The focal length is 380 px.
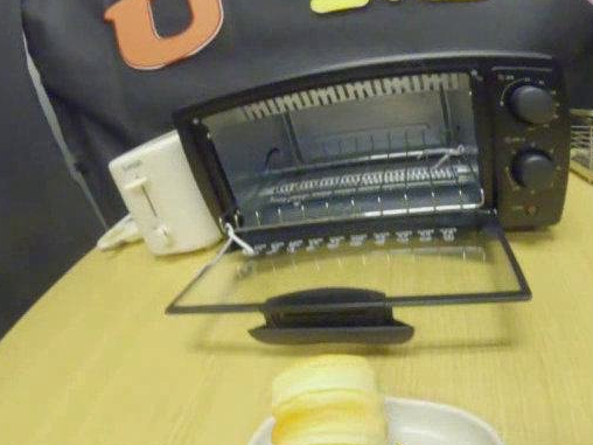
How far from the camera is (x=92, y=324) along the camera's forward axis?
37.8 cm

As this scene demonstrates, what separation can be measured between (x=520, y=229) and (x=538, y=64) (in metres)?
0.18

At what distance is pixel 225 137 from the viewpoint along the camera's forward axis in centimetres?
36.0

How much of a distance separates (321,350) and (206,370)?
3.54 inches

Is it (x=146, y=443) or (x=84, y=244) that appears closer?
(x=146, y=443)

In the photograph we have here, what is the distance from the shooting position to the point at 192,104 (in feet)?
1.05

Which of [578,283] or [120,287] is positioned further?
[120,287]

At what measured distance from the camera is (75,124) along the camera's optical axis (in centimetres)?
84.4

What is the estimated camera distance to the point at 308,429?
0.406 ft

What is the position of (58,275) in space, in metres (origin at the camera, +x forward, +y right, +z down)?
(0.784, -0.589, 0.105)

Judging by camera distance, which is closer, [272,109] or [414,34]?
[272,109]

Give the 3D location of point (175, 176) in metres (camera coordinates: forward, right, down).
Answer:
(0.401, -0.133, -0.063)

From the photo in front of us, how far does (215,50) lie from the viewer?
71.2 centimetres

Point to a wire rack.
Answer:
(363, 179)

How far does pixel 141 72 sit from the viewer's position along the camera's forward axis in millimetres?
759

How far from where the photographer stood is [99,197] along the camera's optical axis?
0.93 metres

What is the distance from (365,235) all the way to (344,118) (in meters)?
0.25

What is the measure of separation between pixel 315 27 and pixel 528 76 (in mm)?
545
